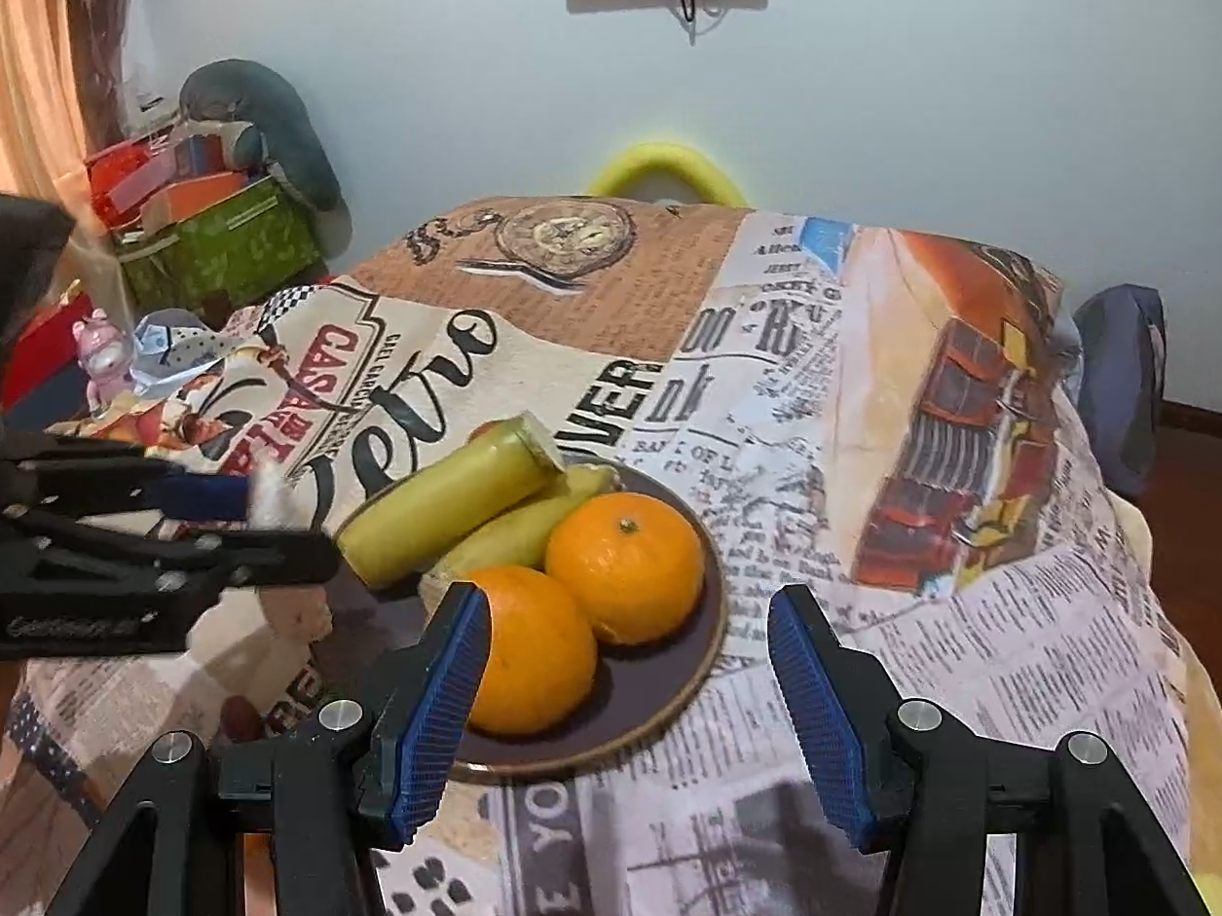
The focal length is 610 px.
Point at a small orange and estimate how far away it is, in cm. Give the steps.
Location: (629, 556)
Endpoints: (583, 504), (681, 623)
Apparent size = sqrt((681 - 583)^2 + (623 - 504)^2) = 154 px
Real size ≈ 6.4 cm
Depth = focal length * real size / apparent size = 610 * 6.4 / 154 = 25.4 cm
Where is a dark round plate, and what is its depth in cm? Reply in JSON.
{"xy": [645, 688], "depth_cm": 23.1}
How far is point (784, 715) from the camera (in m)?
0.220
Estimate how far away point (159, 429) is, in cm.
34.5
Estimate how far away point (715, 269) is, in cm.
50.5
